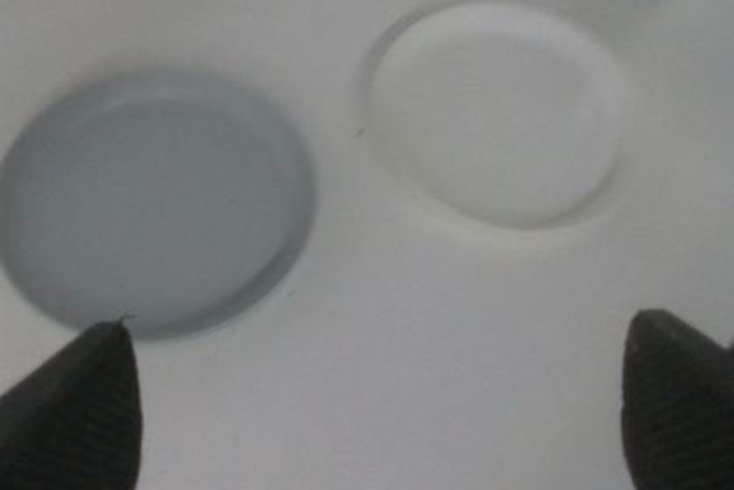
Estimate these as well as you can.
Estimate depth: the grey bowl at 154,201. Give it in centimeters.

49.8 centimeters

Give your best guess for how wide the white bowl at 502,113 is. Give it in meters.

0.177 meters

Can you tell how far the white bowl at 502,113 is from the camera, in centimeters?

56.1 centimeters

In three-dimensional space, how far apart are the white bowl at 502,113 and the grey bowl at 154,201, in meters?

0.246 meters

